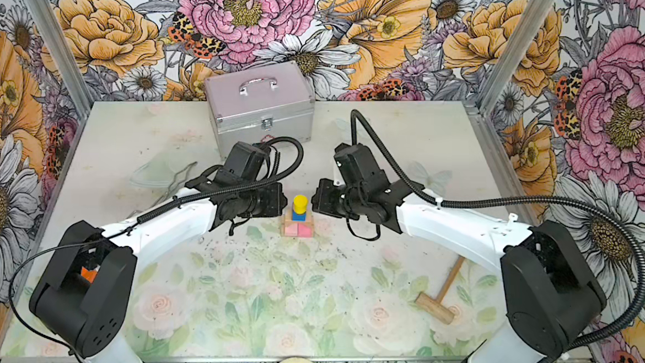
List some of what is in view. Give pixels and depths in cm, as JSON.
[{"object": "wooden toy mallet", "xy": [434, 307], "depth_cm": 84.0}]
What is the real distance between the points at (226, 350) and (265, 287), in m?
0.14
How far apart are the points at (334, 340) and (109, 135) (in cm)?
76.6
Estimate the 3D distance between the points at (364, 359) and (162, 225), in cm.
51.8
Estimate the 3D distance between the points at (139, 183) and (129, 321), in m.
0.34
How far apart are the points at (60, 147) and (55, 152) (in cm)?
3.1
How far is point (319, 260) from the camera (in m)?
0.93
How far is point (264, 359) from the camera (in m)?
0.81
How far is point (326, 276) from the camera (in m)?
0.91
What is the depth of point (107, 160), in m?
1.10
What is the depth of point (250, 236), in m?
0.96
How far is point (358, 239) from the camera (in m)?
0.76
